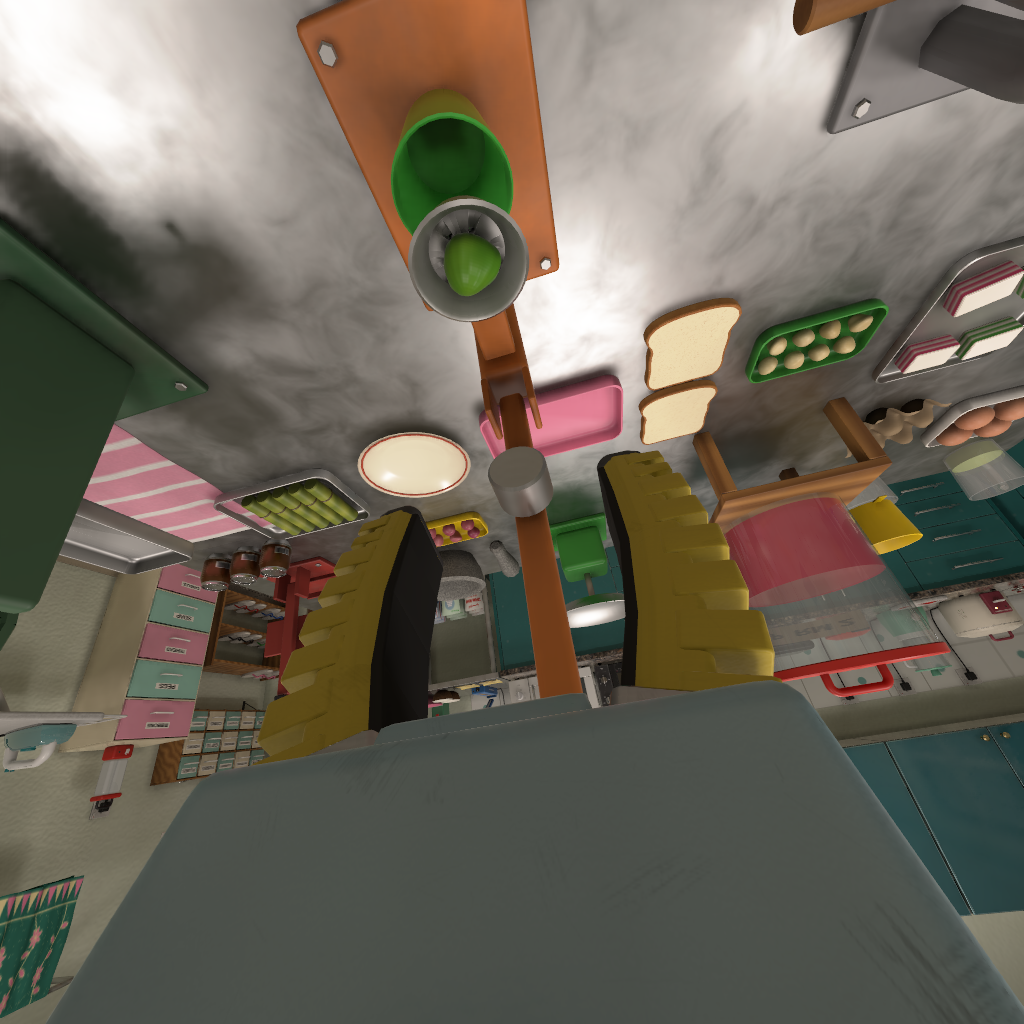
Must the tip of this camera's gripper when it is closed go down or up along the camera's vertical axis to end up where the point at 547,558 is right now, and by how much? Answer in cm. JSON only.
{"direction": "down", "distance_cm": 2.0}

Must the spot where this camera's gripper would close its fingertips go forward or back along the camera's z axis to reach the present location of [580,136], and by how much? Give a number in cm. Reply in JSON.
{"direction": "forward", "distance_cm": 17.6}

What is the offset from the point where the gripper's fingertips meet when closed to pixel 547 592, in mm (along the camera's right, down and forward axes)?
(16, 35, 56)

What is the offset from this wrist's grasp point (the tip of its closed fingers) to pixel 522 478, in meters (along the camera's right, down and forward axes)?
(0.004, -0.021, 0.069)

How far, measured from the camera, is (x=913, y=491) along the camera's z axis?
6.950 feet

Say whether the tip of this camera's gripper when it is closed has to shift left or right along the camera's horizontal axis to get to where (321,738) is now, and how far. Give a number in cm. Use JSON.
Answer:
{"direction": "left", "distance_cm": 3.3}

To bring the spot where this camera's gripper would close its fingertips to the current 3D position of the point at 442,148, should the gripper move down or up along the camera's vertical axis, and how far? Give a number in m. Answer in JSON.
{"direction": "up", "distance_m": 0.273}

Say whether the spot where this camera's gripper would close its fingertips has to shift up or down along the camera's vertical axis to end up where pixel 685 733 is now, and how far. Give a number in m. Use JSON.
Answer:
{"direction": "down", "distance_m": 0.020}

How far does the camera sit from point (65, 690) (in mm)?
1957

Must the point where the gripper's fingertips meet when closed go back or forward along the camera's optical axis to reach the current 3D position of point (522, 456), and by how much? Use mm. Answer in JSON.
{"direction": "forward", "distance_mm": 79}

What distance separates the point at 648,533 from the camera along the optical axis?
0.298 ft

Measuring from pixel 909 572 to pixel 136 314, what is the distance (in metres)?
2.82

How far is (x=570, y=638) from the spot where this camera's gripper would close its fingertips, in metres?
0.07

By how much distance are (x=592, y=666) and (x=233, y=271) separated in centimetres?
238.2

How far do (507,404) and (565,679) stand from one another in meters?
0.19

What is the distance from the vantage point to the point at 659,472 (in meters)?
0.11

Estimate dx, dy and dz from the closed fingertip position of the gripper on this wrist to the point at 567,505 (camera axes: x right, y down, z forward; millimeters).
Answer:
(115, -17, 708)

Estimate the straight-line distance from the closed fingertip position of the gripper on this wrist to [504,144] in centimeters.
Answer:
32.5

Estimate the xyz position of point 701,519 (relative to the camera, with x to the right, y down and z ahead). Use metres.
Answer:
(0.043, 0.002, 0.092)

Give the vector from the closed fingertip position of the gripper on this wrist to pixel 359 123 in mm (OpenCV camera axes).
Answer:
(-108, -275, 142)
